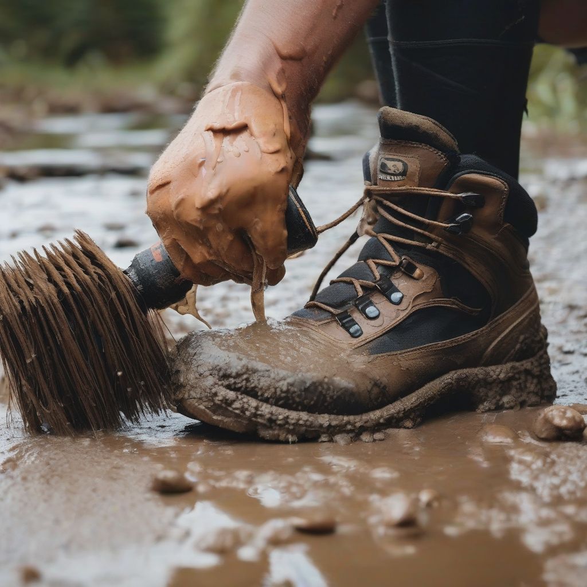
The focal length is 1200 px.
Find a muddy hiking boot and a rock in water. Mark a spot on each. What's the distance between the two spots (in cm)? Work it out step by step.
Muddy hiking boot: pixel (393, 310), depth ≈ 99.4 cm
Rock in water: pixel (314, 523), depth ≈ 75.8 cm
Gap across the image ≈ 14.8 cm
Depth gap = 99.4 - 75.8 = 23.6 cm
Straight-line distance = √(gap across the image² + depth gap²) = √(14.8² + 23.6²) = 27.9 cm
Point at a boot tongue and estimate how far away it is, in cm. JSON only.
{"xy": [394, 169], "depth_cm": 100.3}
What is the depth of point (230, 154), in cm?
90.1
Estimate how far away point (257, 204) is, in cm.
90.7
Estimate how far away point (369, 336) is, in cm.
98.1
